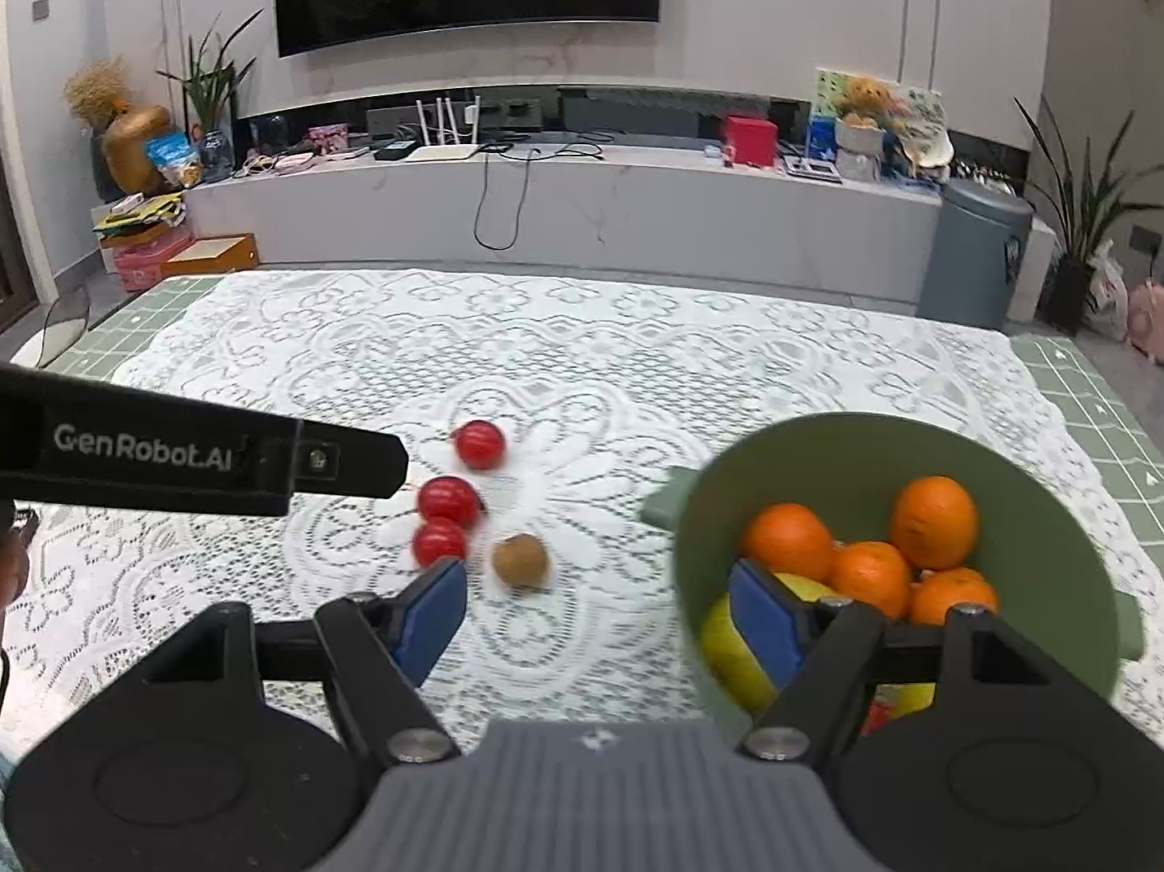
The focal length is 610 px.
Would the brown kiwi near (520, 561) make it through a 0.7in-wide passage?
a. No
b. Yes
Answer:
a.
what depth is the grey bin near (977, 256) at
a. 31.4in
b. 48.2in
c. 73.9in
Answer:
b.
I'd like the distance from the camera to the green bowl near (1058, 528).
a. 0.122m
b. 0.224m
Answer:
b.
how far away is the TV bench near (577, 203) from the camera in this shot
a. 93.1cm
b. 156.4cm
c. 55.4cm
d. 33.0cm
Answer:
b.
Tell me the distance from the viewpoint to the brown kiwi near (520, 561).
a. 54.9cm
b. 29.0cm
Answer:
b.
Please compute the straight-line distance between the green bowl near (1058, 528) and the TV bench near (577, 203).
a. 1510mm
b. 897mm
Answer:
a.
